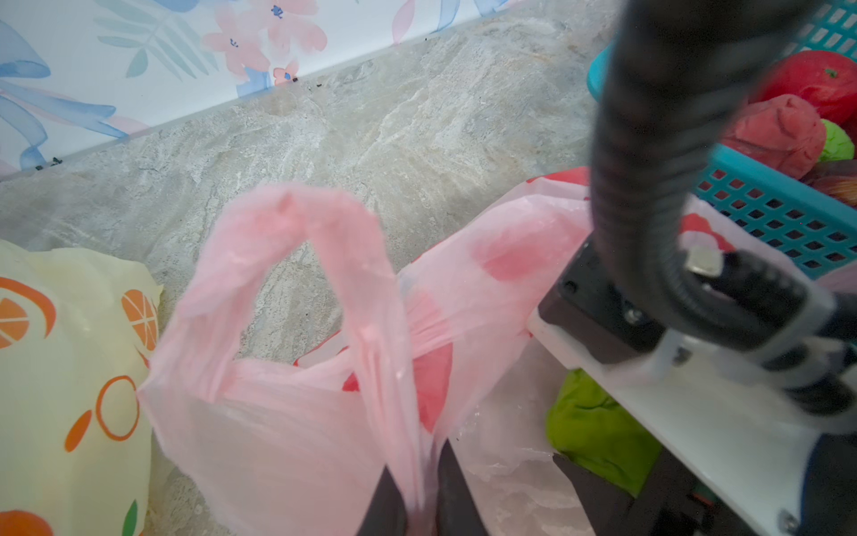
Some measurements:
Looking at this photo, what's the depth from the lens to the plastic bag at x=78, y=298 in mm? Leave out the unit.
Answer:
180
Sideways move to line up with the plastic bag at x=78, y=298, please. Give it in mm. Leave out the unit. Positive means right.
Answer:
-206
